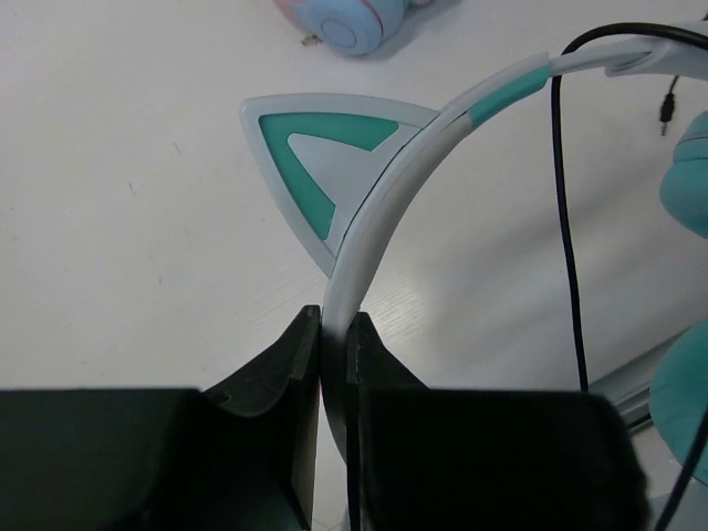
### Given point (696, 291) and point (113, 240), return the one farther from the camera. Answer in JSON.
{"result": "point (113, 240)"}

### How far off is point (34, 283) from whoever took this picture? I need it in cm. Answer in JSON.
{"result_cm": 45.3}

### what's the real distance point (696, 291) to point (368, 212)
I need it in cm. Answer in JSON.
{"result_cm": 32.1}

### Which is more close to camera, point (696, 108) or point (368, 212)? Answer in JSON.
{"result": "point (368, 212)"}

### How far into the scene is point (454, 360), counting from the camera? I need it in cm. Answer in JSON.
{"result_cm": 35.0}

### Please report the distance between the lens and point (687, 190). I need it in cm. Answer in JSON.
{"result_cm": 13.4}

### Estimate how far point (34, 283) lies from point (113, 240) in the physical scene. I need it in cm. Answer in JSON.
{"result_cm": 10.4}

